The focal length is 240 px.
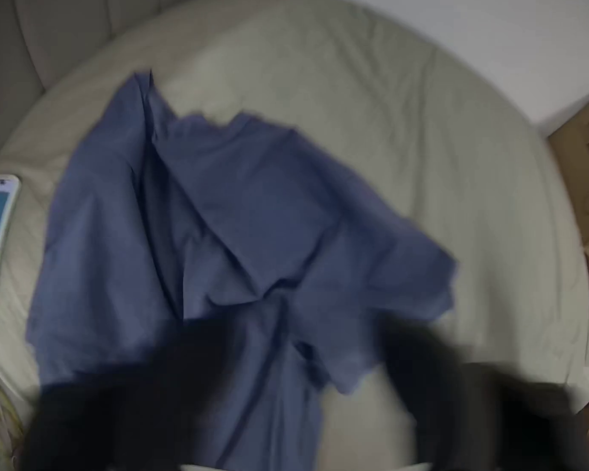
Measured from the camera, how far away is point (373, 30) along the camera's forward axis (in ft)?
1.42

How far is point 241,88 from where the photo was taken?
26.2cm

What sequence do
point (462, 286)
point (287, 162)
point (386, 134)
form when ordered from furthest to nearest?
point (386, 134), point (462, 286), point (287, 162)

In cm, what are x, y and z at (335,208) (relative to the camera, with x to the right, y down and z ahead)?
(3.6, -2.3, 20.7)

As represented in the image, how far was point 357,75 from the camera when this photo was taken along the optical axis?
328mm

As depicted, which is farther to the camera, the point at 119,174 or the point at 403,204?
the point at 403,204

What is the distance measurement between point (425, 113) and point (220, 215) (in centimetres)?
37.4

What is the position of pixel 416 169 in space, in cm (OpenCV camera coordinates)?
(15.9, -8.4, 28.1)

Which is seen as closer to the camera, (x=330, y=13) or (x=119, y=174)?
(x=119, y=174)

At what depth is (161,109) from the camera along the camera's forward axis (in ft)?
0.67

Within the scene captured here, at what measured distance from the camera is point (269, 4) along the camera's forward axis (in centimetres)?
38.0

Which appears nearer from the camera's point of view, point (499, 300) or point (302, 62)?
point (499, 300)

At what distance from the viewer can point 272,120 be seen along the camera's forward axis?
0.25m

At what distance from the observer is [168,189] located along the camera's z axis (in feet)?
0.61

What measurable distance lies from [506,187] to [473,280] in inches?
9.92

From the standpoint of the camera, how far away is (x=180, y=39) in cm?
27.6

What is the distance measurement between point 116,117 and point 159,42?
0.21m

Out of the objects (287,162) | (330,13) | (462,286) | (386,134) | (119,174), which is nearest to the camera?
(119,174)

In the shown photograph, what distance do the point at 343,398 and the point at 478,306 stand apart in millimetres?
201

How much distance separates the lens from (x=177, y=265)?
164 millimetres

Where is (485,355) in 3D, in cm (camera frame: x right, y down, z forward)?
(23.4, 15.8, 21.9)

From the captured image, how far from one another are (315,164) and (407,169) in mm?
140

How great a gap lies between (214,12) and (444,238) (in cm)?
57.0
